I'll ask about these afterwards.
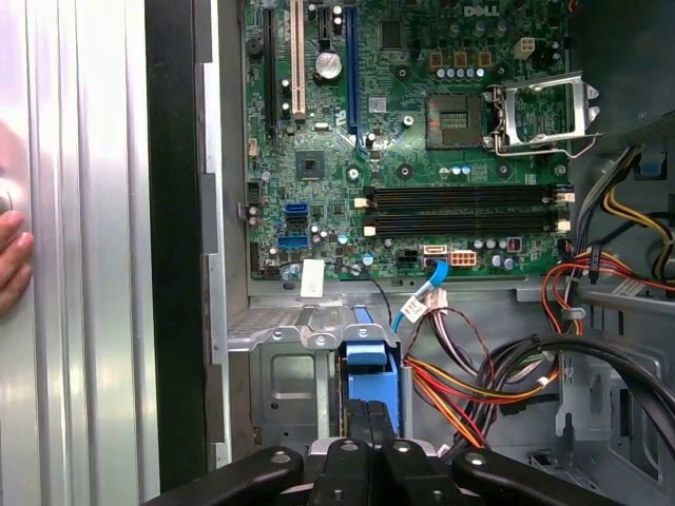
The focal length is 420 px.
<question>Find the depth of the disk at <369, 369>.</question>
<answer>~7.1 inches.</answer>
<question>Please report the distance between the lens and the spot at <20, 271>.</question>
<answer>~12.9 inches.</answer>
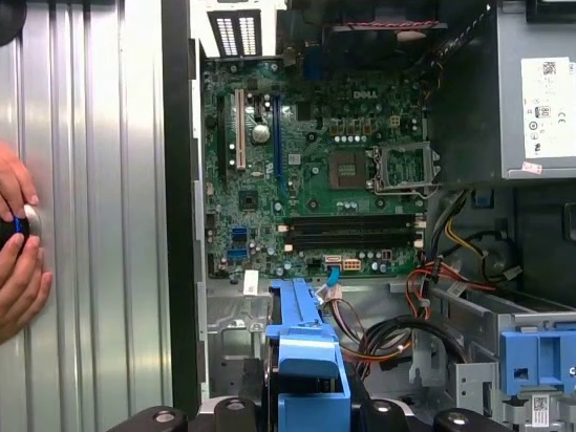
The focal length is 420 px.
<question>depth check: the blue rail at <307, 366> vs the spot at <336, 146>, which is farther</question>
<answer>The spot at <336, 146>.</answer>
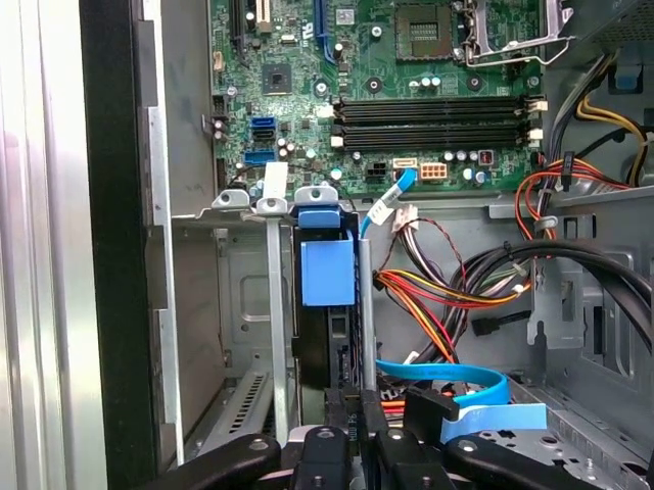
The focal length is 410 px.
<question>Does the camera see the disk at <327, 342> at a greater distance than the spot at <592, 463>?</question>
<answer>No.</answer>
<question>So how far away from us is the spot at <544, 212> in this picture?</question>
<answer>~11.2 inches.</answer>
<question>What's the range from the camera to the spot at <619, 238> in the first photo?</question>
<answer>~12.9 inches.</answer>
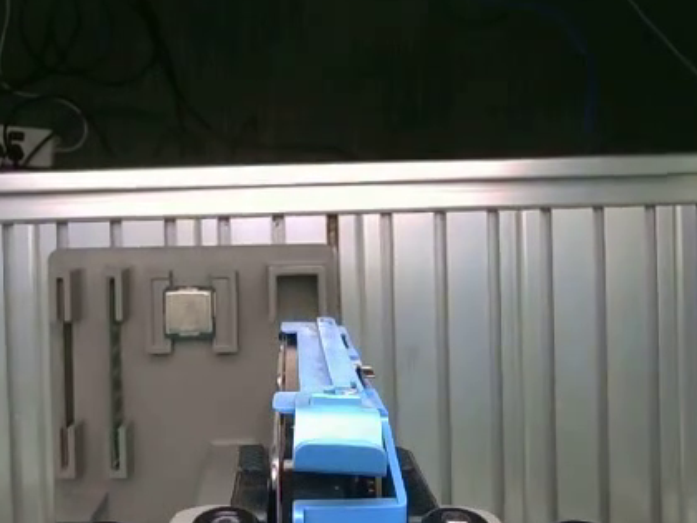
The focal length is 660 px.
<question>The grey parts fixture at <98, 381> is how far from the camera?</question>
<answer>~18.2 inches.</answer>
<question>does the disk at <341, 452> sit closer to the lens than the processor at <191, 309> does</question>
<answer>Yes.</answer>
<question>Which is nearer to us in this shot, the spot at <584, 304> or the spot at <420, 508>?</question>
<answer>The spot at <420, 508>.</answer>
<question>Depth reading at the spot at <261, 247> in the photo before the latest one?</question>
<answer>~12.5 inches.</answer>
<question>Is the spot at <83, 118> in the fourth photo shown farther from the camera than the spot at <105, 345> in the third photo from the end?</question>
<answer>Yes.</answer>
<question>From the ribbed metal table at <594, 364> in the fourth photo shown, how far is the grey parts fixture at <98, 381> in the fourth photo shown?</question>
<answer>~14.2 inches.</answer>
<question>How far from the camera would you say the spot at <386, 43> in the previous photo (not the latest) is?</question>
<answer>~11.8 inches.</answer>
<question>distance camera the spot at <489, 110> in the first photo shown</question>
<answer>~12.4 inches.</answer>
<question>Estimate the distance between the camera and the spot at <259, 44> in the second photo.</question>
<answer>~16.5 inches.</answer>
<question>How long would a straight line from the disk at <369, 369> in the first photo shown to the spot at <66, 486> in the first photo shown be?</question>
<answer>~12.3 inches.</answer>
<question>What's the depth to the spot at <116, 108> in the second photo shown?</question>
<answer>~18.5 inches.</answer>
